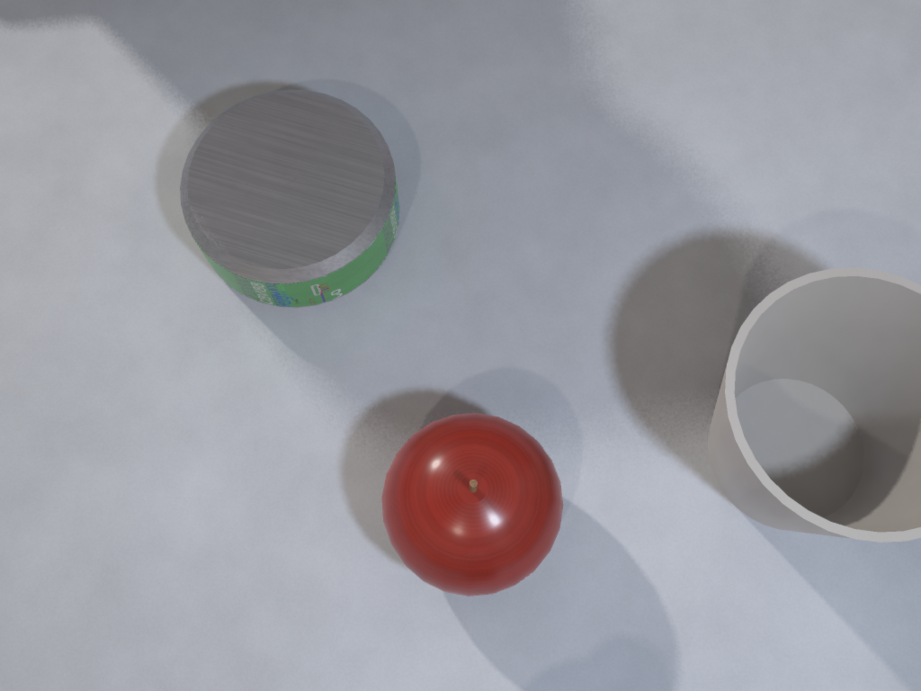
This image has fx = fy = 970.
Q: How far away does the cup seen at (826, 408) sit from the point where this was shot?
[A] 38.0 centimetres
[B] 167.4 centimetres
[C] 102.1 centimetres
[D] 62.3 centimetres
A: [A]
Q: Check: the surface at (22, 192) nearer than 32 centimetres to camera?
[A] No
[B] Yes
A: [A]
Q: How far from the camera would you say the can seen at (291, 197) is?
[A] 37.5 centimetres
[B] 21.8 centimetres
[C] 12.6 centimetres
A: [A]
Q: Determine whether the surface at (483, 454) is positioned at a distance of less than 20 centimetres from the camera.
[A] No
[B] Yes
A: [A]
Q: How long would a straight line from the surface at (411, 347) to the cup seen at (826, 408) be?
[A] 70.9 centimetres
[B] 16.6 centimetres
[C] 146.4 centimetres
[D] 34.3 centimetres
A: [B]
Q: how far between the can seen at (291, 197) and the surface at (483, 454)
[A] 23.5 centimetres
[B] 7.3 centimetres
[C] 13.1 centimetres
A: [C]
